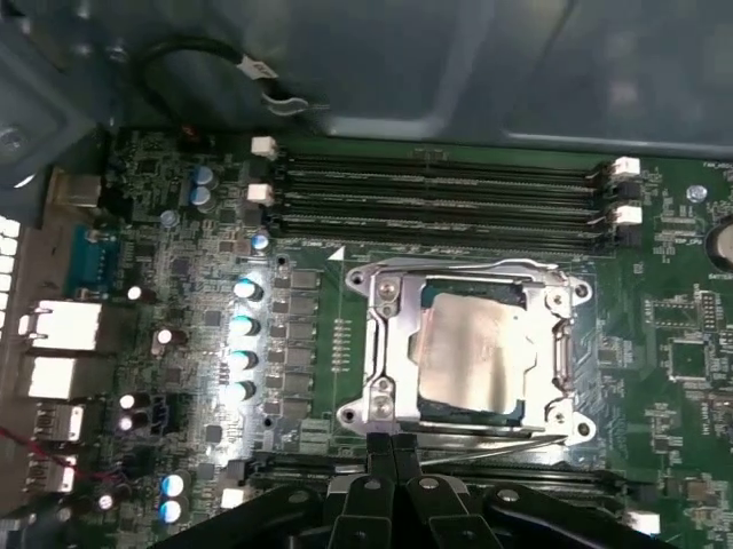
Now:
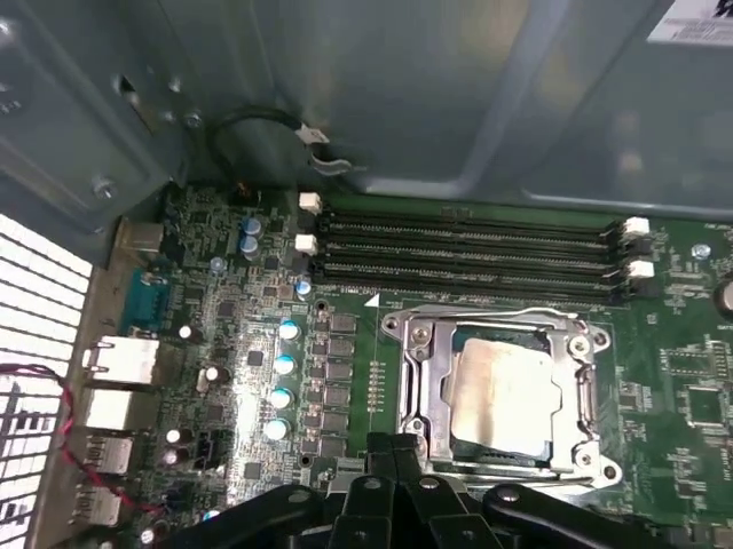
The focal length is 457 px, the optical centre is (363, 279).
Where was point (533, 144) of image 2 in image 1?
[509, 74]
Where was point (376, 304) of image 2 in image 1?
[341, 258]
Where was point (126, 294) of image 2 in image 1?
[70, 253]
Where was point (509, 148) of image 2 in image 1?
[482, 79]
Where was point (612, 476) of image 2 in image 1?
[585, 433]
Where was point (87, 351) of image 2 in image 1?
[24, 318]
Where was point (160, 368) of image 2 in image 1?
[108, 332]
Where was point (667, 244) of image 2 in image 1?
[660, 186]
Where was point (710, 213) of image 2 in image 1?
[710, 150]
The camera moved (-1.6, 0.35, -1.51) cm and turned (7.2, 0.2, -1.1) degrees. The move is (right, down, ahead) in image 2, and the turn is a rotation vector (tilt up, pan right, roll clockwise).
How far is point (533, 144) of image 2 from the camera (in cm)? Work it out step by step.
Same point in image 1: (509, 74)
Lens distortion: small
Without the rotation = (509, 74) rotated by (-7.2, -0.2, 1.1) degrees = (504, 142)
Parallax in x = 504 - 533 = -29 px
Pixels from centre = 504 - 363 = 141 px
Depth = (focal length · move right - pixels from centre · move ahead) / parallax = (457 · (-1.6) - 141 · (-1.51)) / (-29) = (-731.2 - (-212.91)) / (-29) = -518.29 / (-29) = 17.9 cm
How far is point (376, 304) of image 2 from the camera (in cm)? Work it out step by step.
Same point in image 1: (341, 258)
Lens distortion: small
Without the rotation = (341, 258) rotated by (-7.2, -0.2, 1.1) degrees = (339, 315)
Parallax in x = 339 - 376 = -37 px
Pixels from centre = 339 - 363 = -24 px
Depth = (focal length · move right - pixels from centre · move ahead) / parallax = (457 · (-1.6) - (-24) · (-1.51)) / (-37) = (-731.2 - 36.24) / (-37) = -767.44 / (-37) = 20.7 cm
